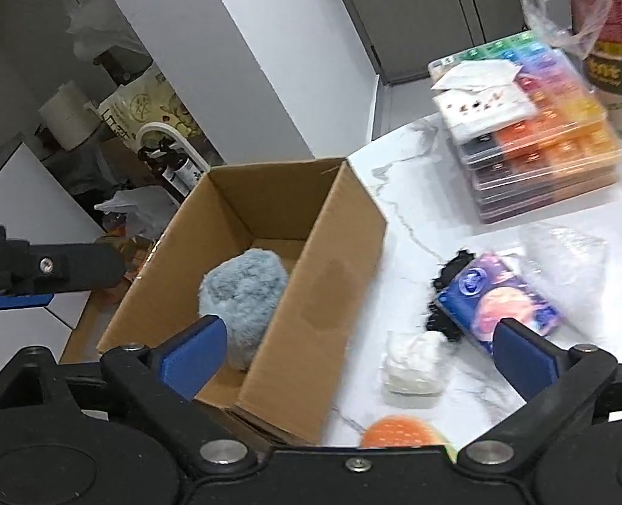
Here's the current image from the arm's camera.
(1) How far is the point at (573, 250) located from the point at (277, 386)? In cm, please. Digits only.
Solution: 21.2
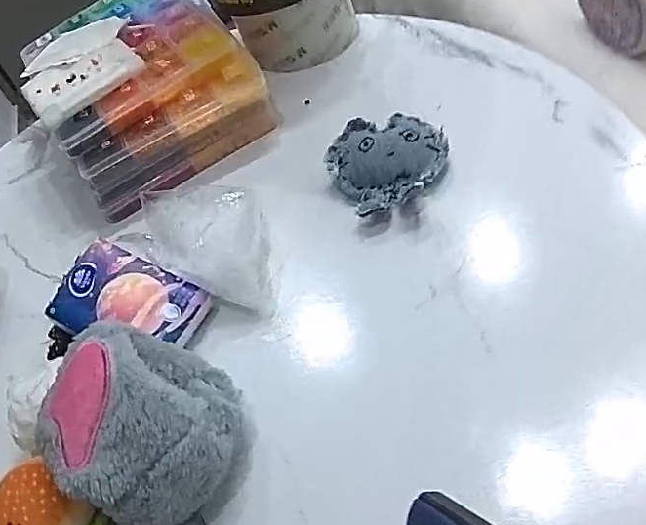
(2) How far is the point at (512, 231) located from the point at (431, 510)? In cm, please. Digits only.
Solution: 25.5
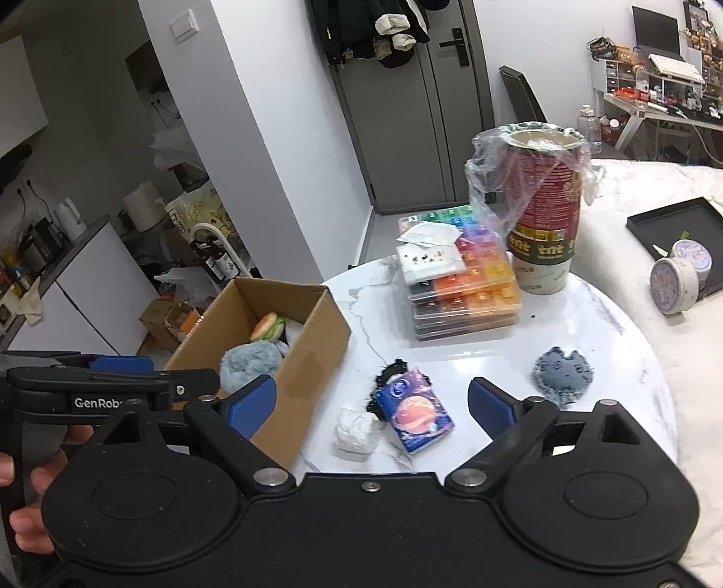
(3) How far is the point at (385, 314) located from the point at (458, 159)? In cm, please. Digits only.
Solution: 159.8
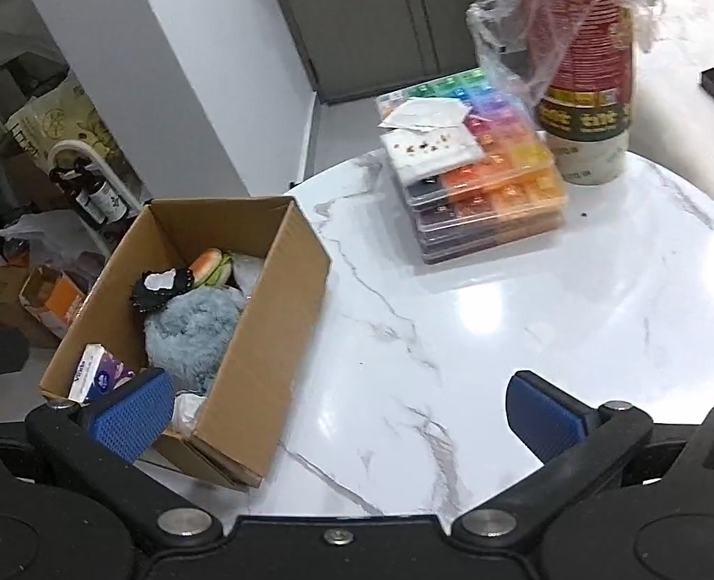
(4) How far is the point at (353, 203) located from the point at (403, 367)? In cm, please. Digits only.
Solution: 20.4
